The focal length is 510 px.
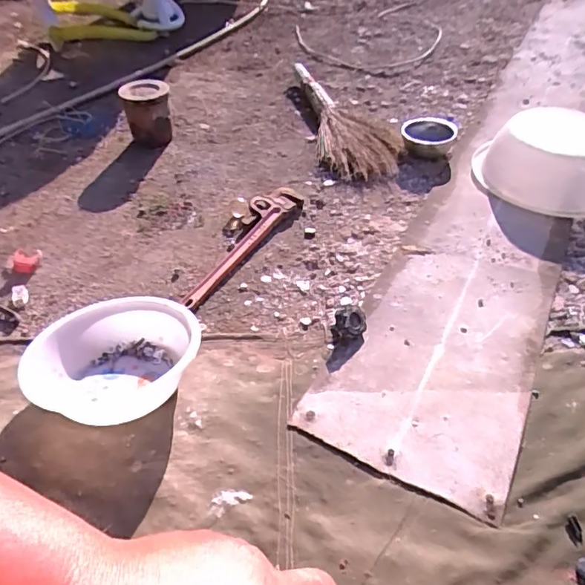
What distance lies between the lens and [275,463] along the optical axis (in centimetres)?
68.2

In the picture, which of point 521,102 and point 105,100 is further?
point 105,100

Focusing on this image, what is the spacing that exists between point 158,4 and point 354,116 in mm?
1082

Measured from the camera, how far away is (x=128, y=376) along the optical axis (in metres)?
0.817

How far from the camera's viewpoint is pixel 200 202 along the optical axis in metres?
1.161

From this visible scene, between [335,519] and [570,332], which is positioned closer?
[335,519]

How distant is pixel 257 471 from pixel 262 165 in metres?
0.777

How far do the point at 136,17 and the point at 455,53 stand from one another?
120.8cm

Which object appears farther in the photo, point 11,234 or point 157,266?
point 11,234

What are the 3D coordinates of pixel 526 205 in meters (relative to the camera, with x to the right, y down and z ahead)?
(0.468, -0.174, 1.011)

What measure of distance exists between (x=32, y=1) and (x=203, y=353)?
2280 mm

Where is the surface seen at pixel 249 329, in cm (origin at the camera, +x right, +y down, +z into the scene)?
(-7.4, 6.5, 88.3)

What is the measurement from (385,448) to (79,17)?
2244 mm

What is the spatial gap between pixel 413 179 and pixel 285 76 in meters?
0.609

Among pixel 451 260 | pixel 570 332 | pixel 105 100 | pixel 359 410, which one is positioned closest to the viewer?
pixel 359 410

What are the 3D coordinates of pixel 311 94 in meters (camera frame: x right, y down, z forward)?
(0.049, -0.516, 1.322)

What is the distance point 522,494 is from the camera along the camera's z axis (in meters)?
0.631

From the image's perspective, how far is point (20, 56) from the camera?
6.439 ft

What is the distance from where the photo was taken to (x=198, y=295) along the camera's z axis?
0.948m

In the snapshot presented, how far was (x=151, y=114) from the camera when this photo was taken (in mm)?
1316

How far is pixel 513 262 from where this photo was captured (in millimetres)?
920

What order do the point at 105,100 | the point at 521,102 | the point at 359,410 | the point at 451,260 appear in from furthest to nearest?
the point at 105,100 → the point at 521,102 → the point at 451,260 → the point at 359,410

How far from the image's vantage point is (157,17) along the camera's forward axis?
1876 millimetres
